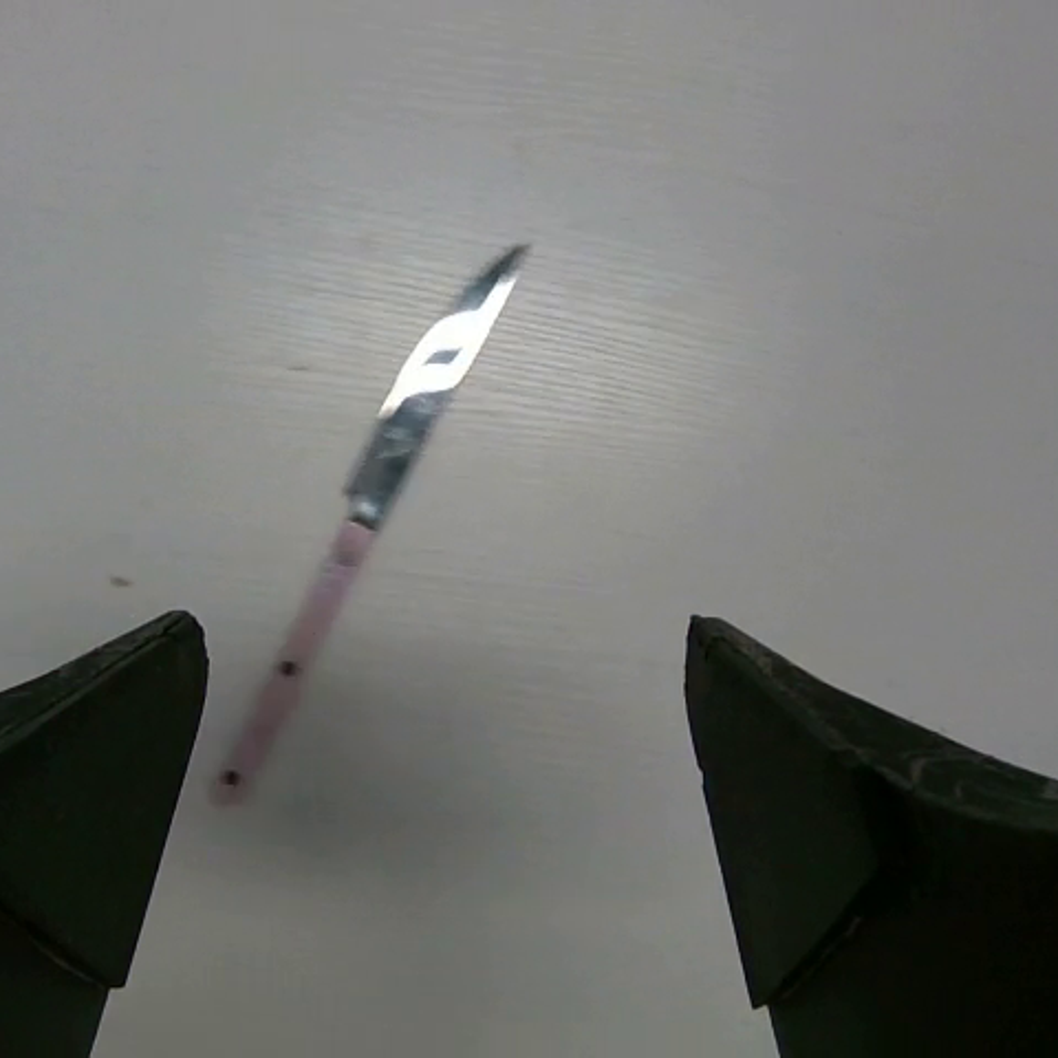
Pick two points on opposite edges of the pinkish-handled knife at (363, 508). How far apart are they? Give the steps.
Real size ≈ 22.1 cm
Endpoints: (214, 798), (488, 267)
Apparent size = sqrt((488 - 214)^2 + (798 - 267)^2) = 598 px
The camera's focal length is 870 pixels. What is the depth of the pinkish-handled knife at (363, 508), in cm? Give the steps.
Depth = focal length * real size / apparent size = 870 * 22.1 / 598 = 32.2 cm
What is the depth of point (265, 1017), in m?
0.329
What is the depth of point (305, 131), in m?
0.311
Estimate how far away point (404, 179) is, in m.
0.315
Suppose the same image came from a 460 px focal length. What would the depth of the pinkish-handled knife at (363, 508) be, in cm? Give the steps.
Depth = focal length * real size / apparent size = 460 * 22.1 / 598 = 17.0 cm
